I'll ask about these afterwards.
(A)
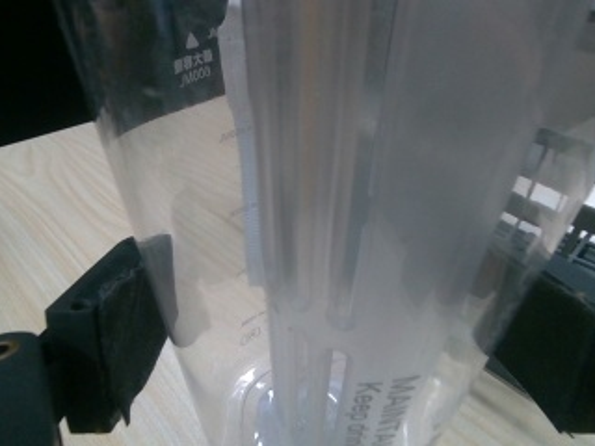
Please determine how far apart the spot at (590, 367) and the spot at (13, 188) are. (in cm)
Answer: ~40.4 centimetres
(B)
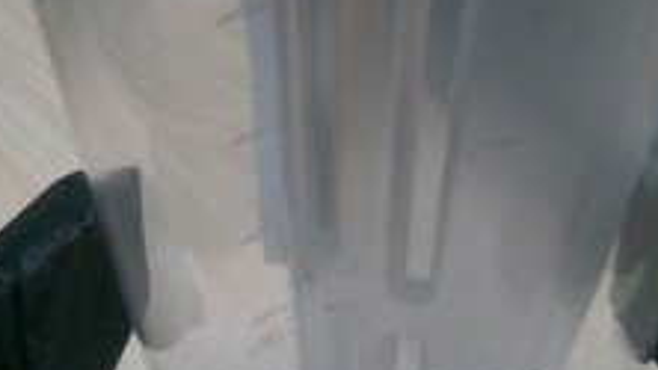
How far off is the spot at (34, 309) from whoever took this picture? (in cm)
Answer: ~6.6 centimetres
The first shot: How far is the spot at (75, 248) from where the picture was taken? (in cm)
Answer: ~28.1 centimetres
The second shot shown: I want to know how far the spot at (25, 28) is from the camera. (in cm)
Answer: ~34.4 centimetres
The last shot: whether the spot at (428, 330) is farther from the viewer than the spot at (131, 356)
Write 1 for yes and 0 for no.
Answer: 0
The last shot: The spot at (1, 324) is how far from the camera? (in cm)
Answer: ~6.4 centimetres
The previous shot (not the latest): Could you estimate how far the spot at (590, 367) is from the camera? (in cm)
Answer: ~6.7 centimetres
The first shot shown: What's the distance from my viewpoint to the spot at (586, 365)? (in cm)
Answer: ~6.7 centimetres
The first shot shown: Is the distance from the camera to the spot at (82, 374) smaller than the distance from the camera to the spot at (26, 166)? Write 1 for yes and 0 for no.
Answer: 1
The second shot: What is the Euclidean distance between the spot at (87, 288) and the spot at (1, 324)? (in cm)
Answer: ~1.4 centimetres
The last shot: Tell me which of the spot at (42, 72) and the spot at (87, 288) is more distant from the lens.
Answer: the spot at (42, 72)
